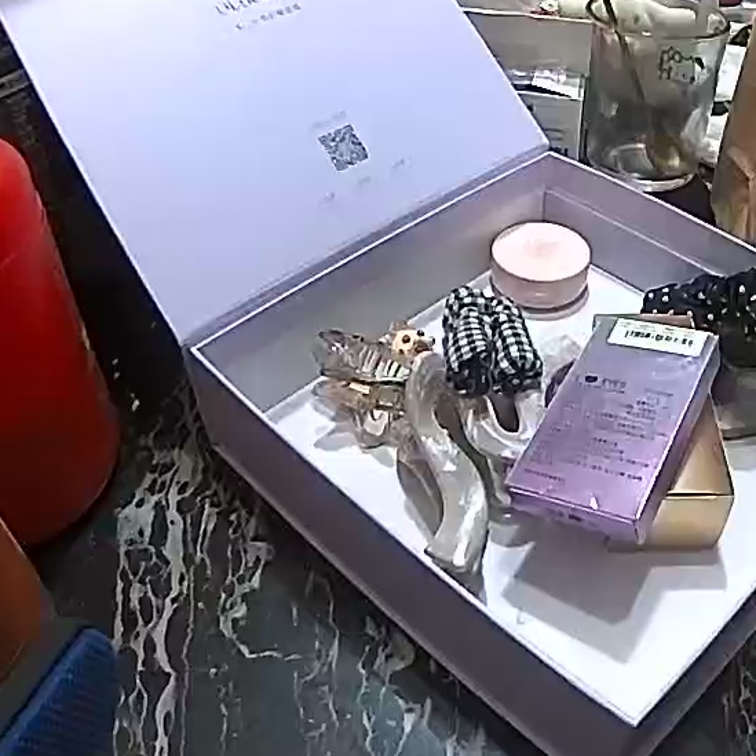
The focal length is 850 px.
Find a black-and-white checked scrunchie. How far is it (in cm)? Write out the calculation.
Location: (485, 331)
Endpoints: (443, 344), (531, 335)
Size in pixels = √((531 - 443)² + (344 - 335)²) = 88 px
Real size ≈ 3.6 cm
Distance = focal length × real size / size in pixels = 850 × 3.6 / 88 = 34.8 cm
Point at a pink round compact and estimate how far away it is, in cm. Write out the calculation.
Location: (539, 263)
Endpoints: (492, 266), (590, 266)
Size in pixels = 590 - 492 = 98 px
Real size ≈ 4.9 cm
Distance = focal length × real size / size in pixels = 850 × 4.9 / 98 = 42.5 cm
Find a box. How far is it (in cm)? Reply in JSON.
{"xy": [302, 145], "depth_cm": 36.4}
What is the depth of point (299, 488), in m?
0.305
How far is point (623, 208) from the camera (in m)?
0.418
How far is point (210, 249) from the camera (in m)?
0.336
